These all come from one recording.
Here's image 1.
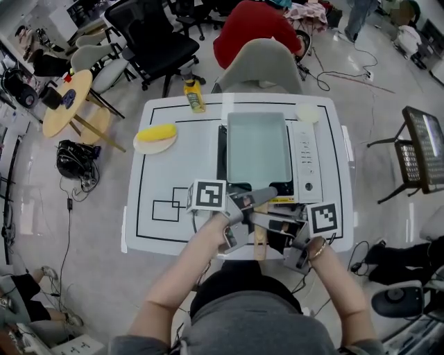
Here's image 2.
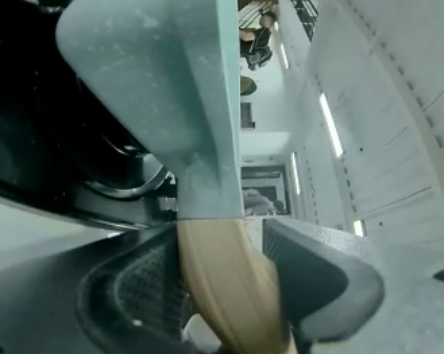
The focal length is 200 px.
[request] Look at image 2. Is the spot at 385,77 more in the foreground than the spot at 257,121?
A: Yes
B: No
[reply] A
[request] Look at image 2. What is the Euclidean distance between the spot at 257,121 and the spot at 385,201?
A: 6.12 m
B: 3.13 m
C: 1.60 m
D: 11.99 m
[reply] B
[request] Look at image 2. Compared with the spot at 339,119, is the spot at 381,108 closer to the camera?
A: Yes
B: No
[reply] A
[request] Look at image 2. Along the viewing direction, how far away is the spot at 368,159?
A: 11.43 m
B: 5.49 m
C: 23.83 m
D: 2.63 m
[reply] D
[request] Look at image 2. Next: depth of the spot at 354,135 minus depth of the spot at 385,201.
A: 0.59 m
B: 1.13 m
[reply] A
